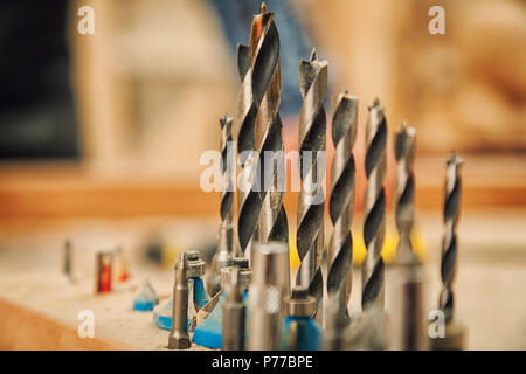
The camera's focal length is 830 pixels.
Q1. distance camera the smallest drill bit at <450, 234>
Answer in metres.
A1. Roughly 0.291 meters

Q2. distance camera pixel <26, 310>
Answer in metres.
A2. Roughly 0.321 meters

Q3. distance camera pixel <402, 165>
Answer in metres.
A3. Roughly 0.287 meters

